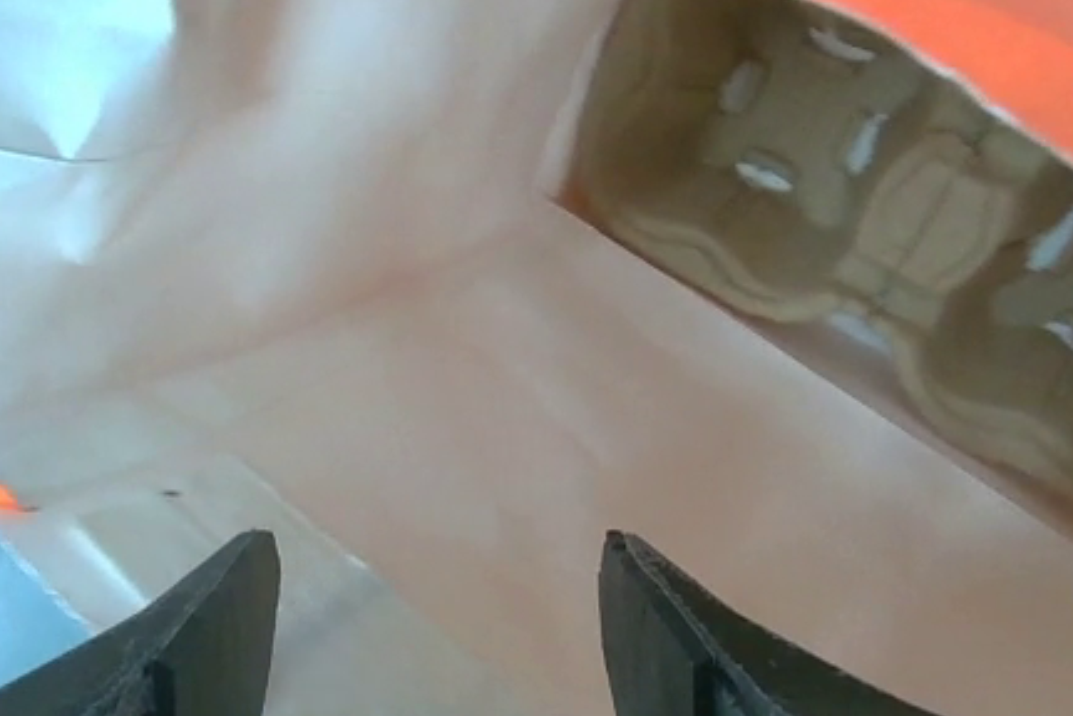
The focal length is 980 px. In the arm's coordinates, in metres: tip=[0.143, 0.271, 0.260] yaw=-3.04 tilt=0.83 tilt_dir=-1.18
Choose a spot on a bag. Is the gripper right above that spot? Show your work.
Bag: at (301, 232)
Going straight down, the gripper lands at: (545, 488)
Error right in the image ~ -0.055 m
Error up in the image ~ 0.059 m
Image right, in the arm's axes = (cos(yaw), sin(yaw)) = (cos(-3.04), sin(-3.04)) = (-0.995, -0.101)
Image up, in the arm's axes = (-sin(yaw), cos(yaw)) = (0.101, -0.995)
Move = error right * image right + error up * image up = -0.055 * (-0.995, -0.101) + 0.059 * (0.101, -0.995) = (0.061, -0.053) m
Target = tip + move = (0.143, 0.271) + (0.061, -0.053) = (0.204, 0.218) m
Length of the move = sqrt(0.061**2 + (-0.053)**2) = 0.081 m
Lined up (within 0.02 m)? 0.081 >= 0.02, so no
